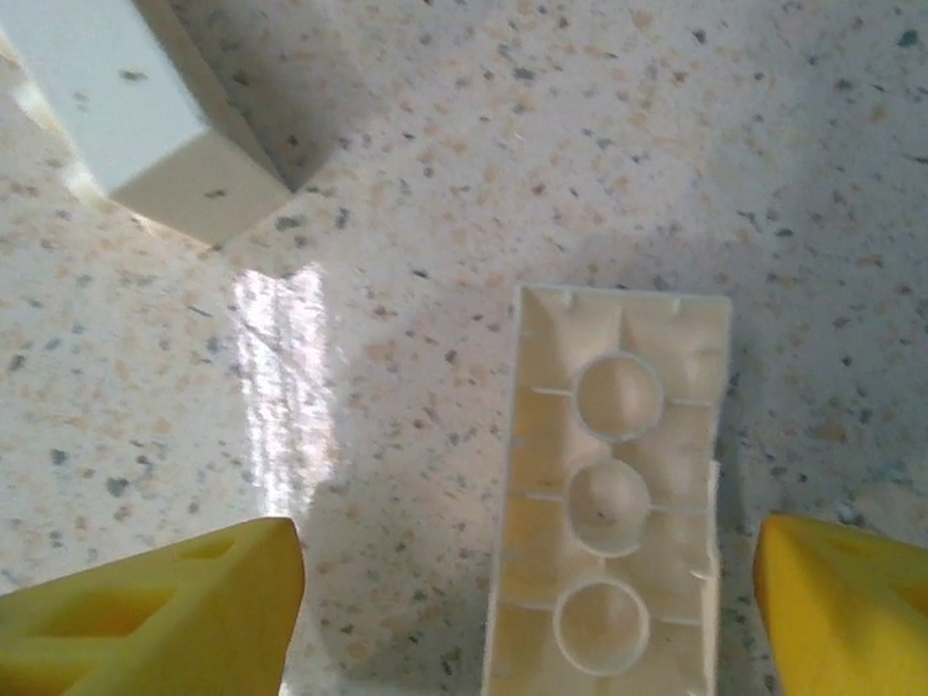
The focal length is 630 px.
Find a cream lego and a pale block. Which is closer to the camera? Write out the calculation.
Cream lego: pixel (613, 487), depth ≈ 11.2 cm
Pale block: pixel (129, 84), depth ≈ 9.1 cm
Compare the depths: 9.1 < 11.2
Closer: pale block
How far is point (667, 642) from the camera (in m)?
0.11
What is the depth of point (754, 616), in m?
0.11
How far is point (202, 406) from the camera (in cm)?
11.7
